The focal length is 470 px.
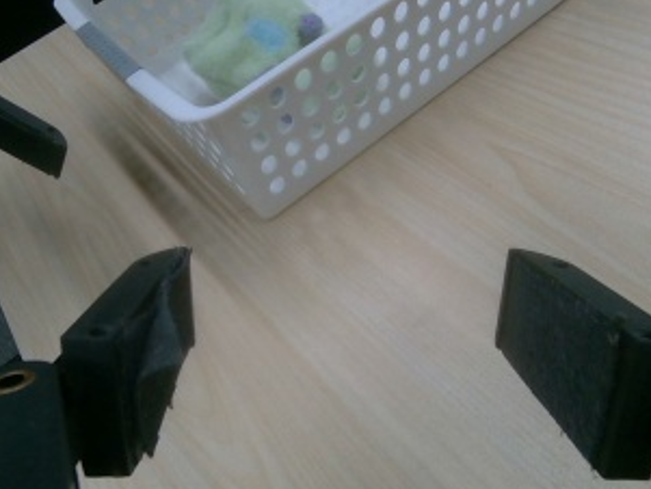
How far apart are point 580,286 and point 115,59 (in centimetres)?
23.2

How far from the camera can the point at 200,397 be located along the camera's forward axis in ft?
0.679

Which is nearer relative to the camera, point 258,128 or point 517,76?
point 258,128

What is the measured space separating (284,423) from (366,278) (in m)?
0.075

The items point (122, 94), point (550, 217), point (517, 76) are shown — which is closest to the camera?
point (550, 217)

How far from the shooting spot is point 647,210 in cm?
21.4

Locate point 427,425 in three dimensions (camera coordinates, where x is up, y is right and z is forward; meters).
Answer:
(-0.069, 0.039, 0.182)

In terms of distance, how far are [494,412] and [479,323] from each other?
0.120 feet

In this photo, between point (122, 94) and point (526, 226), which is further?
point (122, 94)

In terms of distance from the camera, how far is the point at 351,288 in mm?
223

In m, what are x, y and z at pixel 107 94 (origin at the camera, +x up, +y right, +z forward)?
(0.123, -0.178, 0.373)

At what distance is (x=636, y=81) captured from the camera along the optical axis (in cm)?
25.8

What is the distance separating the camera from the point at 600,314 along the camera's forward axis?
0.240 ft

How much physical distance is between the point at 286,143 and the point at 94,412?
17.7 cm

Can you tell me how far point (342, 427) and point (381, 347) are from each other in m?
0.037

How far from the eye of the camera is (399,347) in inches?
7.94

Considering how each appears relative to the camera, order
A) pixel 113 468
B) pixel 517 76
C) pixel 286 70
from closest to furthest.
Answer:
pixel 113 468
pixel 286 70
pixel 517 76

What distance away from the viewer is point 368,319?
212mm

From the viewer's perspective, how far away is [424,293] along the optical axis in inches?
8.42

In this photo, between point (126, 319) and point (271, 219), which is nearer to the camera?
point (126, 319)

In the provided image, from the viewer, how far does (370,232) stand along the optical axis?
0.785 feet

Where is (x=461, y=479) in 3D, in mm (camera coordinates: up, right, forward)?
(-84, 48, 169)

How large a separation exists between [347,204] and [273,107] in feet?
0.232
